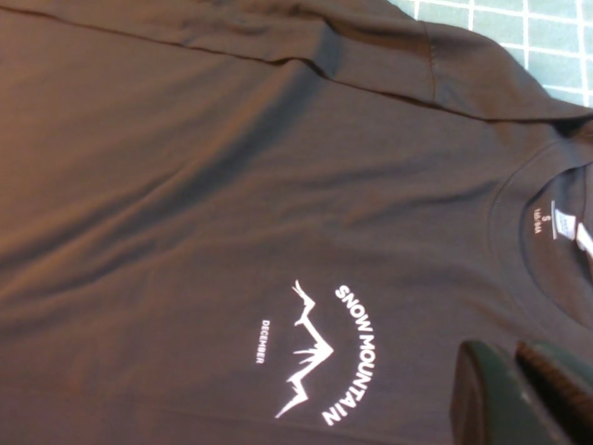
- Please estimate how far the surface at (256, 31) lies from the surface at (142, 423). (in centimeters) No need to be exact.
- 32 centimeters
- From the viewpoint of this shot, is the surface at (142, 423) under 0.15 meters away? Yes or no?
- no
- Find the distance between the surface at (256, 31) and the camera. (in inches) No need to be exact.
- 19 inches
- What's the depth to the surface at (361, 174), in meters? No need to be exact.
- 0.42 meters
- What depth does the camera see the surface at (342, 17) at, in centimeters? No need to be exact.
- 48 centimeters
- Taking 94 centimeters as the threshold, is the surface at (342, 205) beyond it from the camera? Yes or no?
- no
